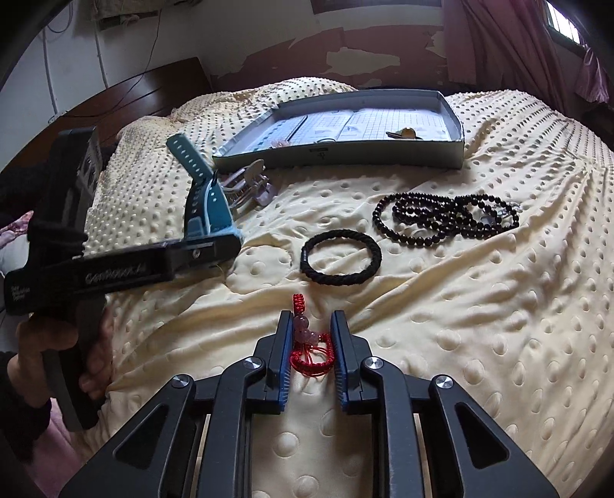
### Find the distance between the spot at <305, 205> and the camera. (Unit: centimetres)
21.0 centimetres.

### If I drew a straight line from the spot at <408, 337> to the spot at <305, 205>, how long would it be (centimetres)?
14.8 centimetres.

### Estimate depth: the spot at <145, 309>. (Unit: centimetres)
15.0 centimetres.

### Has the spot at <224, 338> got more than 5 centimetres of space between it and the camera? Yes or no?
Yes.

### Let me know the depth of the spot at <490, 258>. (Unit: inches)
4.5 inches.

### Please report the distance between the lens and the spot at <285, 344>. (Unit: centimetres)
9.2 centimetres.

